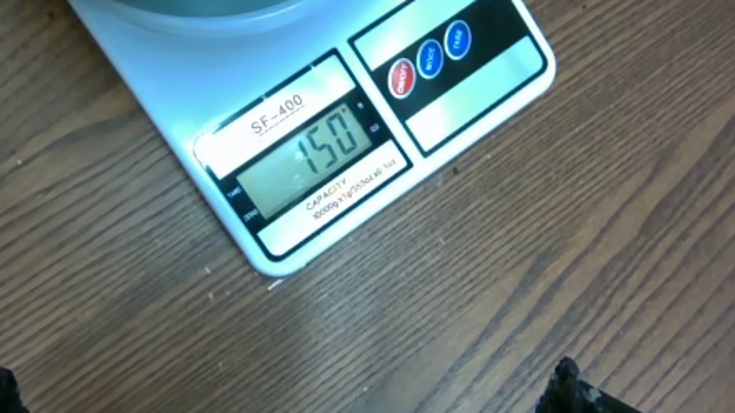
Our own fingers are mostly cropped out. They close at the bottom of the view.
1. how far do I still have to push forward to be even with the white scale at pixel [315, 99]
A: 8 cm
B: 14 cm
B
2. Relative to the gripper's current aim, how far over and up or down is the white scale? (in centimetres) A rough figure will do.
right 1 cm, up 2 cm
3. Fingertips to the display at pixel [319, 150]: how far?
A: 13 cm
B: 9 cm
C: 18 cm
A
